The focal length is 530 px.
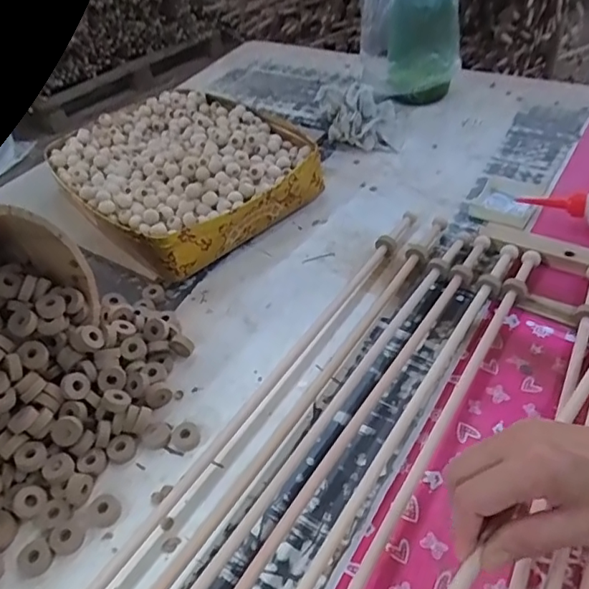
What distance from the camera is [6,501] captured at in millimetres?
456

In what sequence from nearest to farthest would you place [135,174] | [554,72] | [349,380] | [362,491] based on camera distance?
[362,491] < [349,380] < [135,174] < [554,72]

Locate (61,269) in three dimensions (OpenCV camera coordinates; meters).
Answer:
(-0.231, -0.024, 0.528)

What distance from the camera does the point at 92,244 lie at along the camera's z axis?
0.710 metres

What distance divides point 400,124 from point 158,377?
555mm

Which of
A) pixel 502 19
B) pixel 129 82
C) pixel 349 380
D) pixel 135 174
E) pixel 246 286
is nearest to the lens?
pixel 349 380

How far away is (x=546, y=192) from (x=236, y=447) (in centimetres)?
51.4

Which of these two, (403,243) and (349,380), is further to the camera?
(403,243)

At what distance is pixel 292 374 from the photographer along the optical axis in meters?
0.533

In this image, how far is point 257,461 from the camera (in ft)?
1.553

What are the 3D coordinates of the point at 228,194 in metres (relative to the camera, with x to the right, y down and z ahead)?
(-0.082, -0.124, 0.661)

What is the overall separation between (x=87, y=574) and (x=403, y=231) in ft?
1.609

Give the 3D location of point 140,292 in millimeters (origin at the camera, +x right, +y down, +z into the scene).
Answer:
(-185, -2, 640)

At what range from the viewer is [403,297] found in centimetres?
59.0

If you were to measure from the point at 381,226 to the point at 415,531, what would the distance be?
15.61 inches

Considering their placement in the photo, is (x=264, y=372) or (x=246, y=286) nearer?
(x=264, y=372)

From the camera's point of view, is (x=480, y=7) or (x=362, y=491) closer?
(x=362, y=491)

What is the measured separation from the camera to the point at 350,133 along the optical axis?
2.680 feet

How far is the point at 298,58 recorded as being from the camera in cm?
107.7

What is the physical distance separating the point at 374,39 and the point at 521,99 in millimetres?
262

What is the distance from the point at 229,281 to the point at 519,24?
1050 millimetres

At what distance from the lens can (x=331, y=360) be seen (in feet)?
1.781

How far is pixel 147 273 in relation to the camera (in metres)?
0.663
